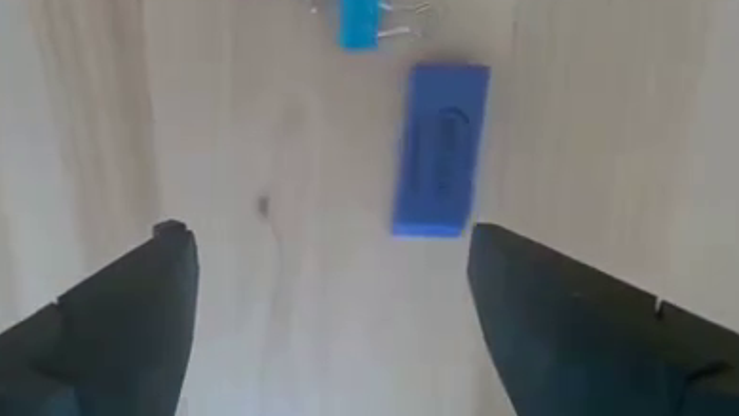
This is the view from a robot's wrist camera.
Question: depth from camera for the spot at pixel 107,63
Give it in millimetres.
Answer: 147 millimetres

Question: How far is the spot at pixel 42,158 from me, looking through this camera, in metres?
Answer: 0.154 metres

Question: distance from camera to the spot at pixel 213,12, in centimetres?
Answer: 14.5 centimetres

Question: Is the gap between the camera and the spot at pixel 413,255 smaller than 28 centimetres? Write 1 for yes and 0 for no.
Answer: 1

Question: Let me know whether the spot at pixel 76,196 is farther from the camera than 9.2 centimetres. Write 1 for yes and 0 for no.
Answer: 1

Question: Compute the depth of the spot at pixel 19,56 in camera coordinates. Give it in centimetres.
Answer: 14.4 centimetres

